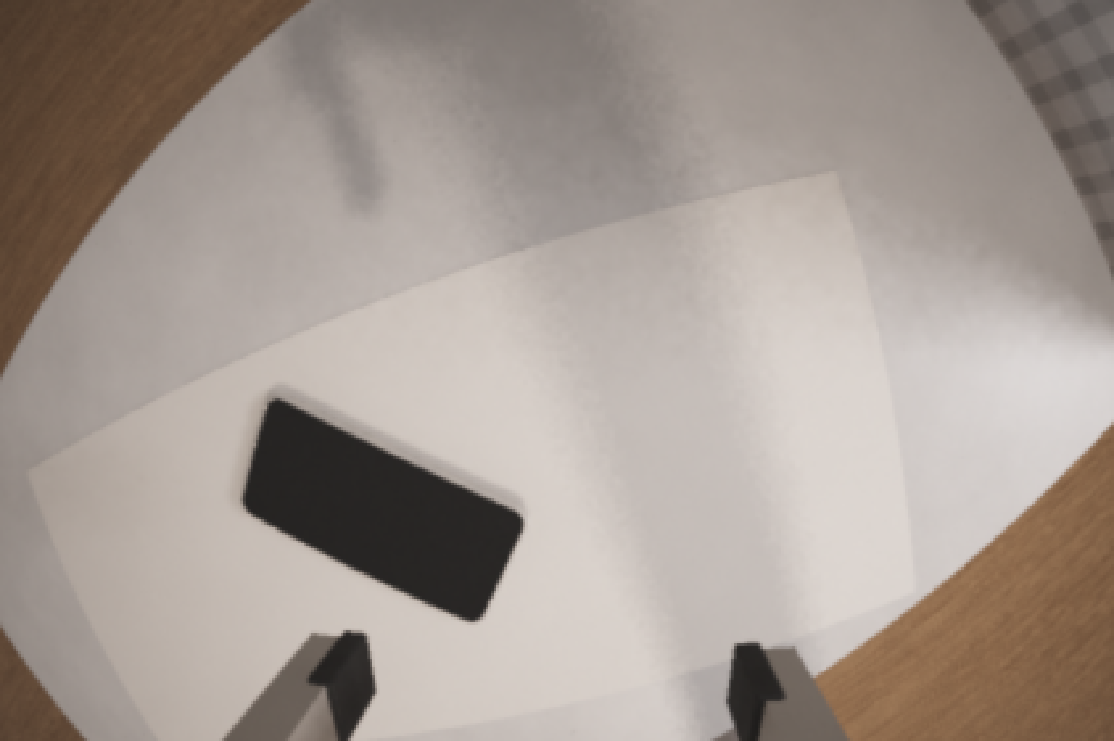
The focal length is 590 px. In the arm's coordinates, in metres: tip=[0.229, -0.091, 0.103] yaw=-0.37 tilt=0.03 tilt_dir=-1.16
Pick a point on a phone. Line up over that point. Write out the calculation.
Phone: at (381, 510)
Where the gripper would land: (566, 476)
Offset right in the image ≈ -0.096 m
Offset up in the image ≈ -0.018 m
Image right, in the arm's axes = (cos(yaw), sin(yaw)) = (cos(-0.37), sin(-0.37)) = (0.932, -0.362)
Image up, in the arm's axes = (-sin(yaw), cos(yaw)) = (0.362, 0.932)
Move = offset right × image right + offset up × image up = -0.096 × (0.932, -0.362) + (-0.018) × (0.362, 0.932) = (-0.096, 0.018) m
New position = tip + move = (0.229, -0.091) + (-0.096, 0.018) = (0.133, -0.073) m
Distance to move = √((-0.096)² + 0.018²) = 0.098 m
Lined up before the move (within 0.02 m)? 0.098 ≥ 0.02, so no
